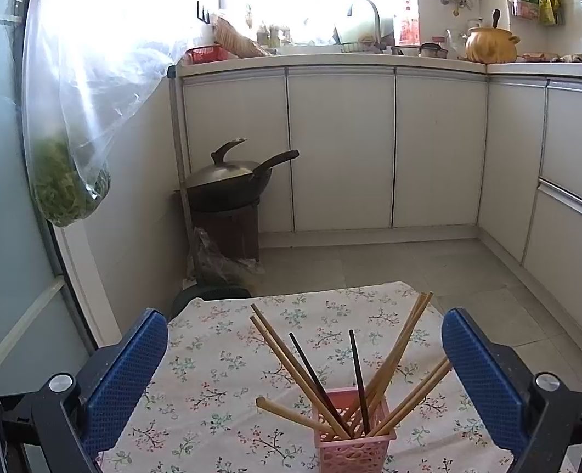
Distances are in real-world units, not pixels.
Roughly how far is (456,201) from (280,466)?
1264mm

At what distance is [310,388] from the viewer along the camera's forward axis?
12.09 inches

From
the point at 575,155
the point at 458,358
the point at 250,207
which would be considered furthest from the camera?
the point at 250,207

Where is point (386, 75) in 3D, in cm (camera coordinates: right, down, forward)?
(34.6, -58.6, 110.2)

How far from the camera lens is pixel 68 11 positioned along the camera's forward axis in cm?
27.7

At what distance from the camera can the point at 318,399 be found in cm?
31.0

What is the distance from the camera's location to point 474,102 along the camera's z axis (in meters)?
1.113

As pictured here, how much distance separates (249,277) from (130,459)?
0.775 metres

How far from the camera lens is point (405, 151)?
1.219m

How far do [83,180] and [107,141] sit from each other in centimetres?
4.7

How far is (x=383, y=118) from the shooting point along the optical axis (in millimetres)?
1170

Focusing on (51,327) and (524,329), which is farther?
(524,329)

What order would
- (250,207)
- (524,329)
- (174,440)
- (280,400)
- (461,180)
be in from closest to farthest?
(174,440), (280,400), (524,329), (250,207), (461,180)

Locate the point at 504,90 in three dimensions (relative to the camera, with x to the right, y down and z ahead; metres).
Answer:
(0.778, -0.524, 0.969)

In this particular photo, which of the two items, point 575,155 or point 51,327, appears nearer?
point 51,327

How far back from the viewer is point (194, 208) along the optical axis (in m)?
1.044

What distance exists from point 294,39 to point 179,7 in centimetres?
72.3

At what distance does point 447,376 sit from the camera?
17.24 inches

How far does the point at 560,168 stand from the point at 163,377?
1095mm

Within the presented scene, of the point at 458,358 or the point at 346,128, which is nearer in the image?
the point at 458,358

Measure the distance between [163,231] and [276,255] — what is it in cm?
49.6

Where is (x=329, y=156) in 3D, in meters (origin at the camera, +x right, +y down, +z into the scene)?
(0.145, -0.299, 1.240)

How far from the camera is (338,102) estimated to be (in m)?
1.153
